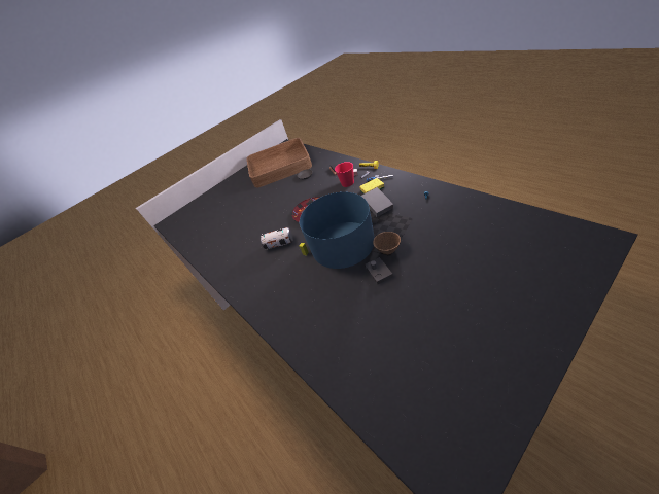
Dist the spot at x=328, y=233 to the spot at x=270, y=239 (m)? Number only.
0.239
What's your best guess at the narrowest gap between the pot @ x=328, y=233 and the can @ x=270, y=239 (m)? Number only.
0.086
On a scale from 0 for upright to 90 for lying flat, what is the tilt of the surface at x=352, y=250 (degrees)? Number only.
1
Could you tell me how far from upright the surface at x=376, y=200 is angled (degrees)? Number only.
77
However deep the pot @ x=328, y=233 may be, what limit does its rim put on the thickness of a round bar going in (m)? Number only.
0.253
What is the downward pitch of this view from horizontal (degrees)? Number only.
43
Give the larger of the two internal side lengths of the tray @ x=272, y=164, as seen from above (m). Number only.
0.327
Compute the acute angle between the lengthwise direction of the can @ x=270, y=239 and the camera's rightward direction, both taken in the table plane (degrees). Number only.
7
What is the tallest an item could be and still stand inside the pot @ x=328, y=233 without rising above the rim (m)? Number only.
0.152
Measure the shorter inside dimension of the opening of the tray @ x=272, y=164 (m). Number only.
0.275
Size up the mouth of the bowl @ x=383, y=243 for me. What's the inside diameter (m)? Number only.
0.090
